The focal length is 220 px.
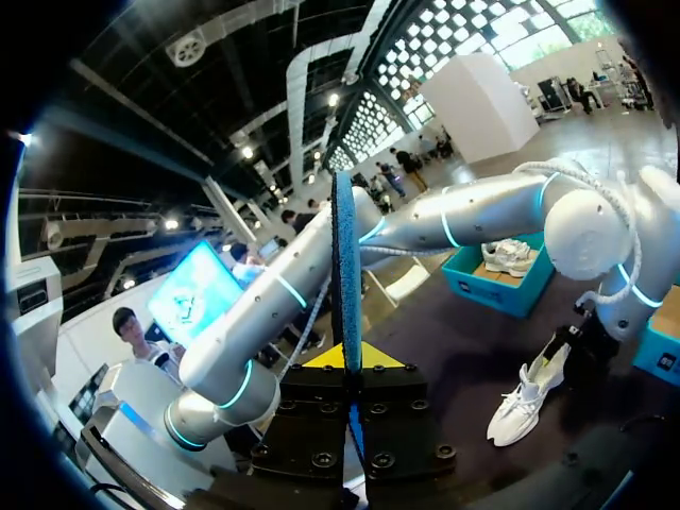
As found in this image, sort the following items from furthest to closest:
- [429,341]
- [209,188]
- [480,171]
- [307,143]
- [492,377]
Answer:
[307,143] > [209,188] > [480,171] > [429,341] > [492,377]

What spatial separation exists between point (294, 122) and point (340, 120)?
1.891 metres

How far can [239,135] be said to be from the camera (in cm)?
500.4

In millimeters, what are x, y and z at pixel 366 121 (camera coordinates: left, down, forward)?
(-388, -4938, 6817)

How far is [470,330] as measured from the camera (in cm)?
65.7

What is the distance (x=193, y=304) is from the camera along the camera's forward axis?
1.673m

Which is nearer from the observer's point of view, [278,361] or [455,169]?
[278,361]

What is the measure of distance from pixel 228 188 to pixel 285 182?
6.645ft

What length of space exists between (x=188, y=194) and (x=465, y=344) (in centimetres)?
753.4

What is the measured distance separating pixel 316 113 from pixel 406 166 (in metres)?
3.814

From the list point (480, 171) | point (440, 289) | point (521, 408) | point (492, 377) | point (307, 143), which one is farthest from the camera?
point (307, 143)

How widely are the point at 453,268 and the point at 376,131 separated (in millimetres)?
7628

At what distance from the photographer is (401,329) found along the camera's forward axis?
914 millimetres

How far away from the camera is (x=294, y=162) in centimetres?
700.4

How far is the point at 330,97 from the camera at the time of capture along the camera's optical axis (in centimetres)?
588.8

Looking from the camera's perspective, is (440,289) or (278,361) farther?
(278,361)

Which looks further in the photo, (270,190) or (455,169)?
(270,190)

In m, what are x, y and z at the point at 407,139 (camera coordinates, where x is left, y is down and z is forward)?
(-1.765, -4.093, 6.608)

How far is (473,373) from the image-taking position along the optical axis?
20.48 inches

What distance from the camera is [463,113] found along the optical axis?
14.105 feet

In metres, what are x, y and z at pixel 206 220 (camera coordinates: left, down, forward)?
(5.022, -1.379, 6.288)

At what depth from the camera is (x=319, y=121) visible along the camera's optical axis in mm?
6779

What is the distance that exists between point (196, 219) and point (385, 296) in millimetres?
6628
